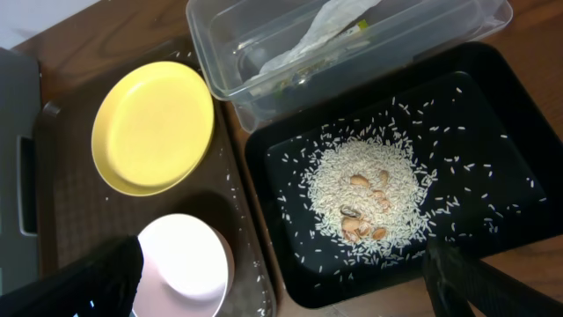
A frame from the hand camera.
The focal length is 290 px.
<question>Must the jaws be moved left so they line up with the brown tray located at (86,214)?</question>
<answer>yes</answer>
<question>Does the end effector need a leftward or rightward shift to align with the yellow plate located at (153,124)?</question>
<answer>left</answer>
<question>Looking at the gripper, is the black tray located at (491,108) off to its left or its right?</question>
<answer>right</answer>
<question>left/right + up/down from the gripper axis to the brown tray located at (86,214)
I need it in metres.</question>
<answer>left 0.265 metres, down 0.161 metres</answer>
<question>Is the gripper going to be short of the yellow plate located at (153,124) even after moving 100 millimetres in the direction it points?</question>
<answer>yes</answer>
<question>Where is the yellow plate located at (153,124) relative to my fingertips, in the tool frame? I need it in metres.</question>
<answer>left 0.174 metres, down 0.050 metres, forward 0.301 metres</answer>
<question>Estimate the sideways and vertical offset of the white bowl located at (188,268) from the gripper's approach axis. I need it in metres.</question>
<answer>left 0.107 metres, down 0.185 metres</answer>
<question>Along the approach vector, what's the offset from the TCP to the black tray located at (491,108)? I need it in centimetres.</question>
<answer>21.6 centimetres</answer>
